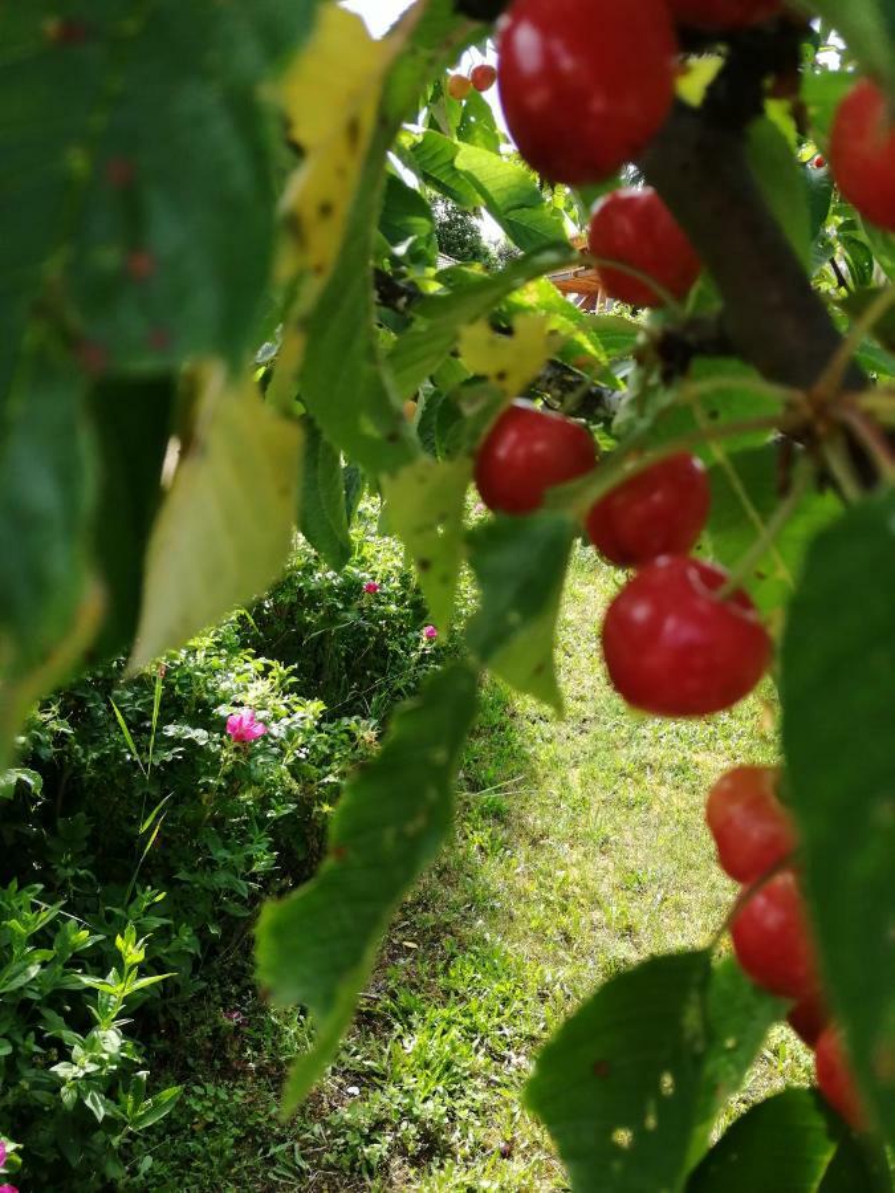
- Teleop here, how wide is the brown tree branch near x=743, y=249 so I can set the jaws?
- 0.5 in
- Need depth of the brown tree branch near x=743, y=249 from the camera.
- 9.5 in
- which one closer to camera, the green leaf near x=365, y=867 or the yellow leaf near x=220, y=518?
- the yellow leaf
- Could you work out the distance between the yellow leaf near x=220, y=518 and the green leaf near x=365, y=867?
- 2.3 in
